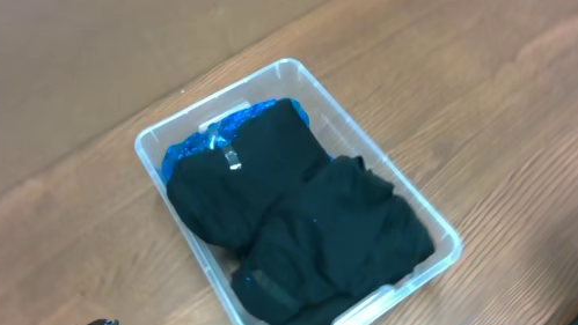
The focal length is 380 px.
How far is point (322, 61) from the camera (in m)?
0.754
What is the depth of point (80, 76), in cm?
60.4
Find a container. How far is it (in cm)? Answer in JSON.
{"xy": [284, 80], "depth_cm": 59.7}
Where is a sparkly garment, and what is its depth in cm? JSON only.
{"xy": [214, 139], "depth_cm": 50.5}
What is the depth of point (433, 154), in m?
0.652
